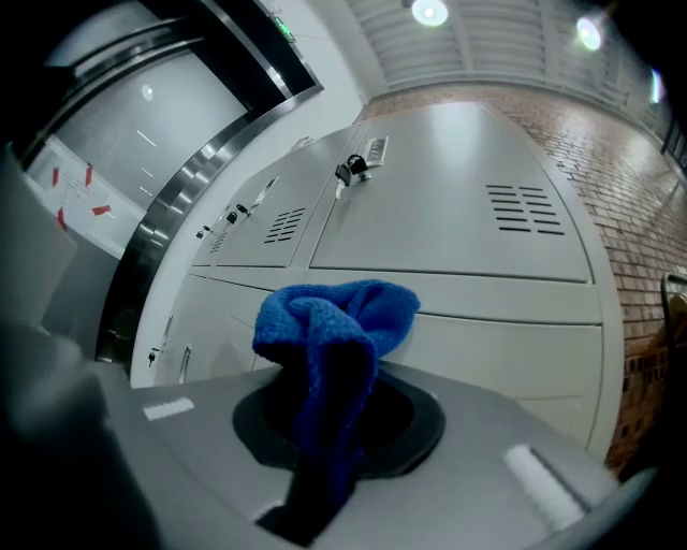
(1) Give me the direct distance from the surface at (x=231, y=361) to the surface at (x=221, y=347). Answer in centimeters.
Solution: 3.7
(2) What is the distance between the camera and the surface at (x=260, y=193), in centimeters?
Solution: 38.5
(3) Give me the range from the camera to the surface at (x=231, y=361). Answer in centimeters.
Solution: 16.3
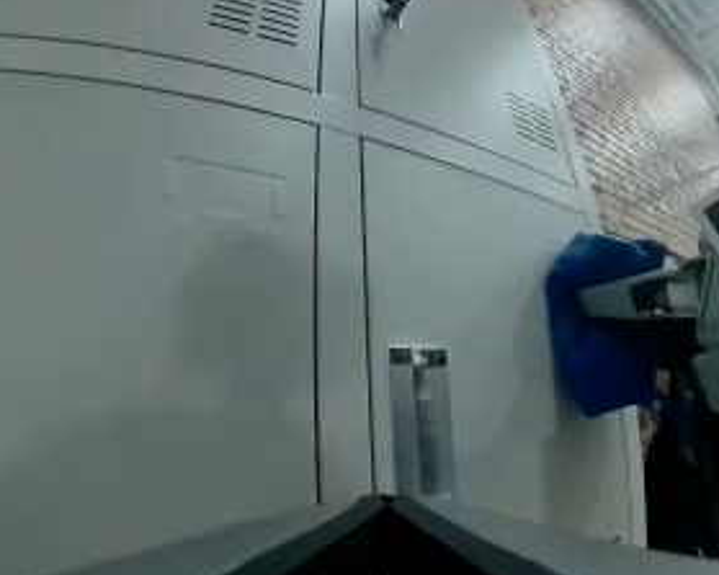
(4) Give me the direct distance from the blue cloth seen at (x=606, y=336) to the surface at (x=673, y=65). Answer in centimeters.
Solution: 470.0
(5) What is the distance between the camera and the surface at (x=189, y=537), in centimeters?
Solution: 15.6
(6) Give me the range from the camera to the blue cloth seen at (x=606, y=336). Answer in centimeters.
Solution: 27.2
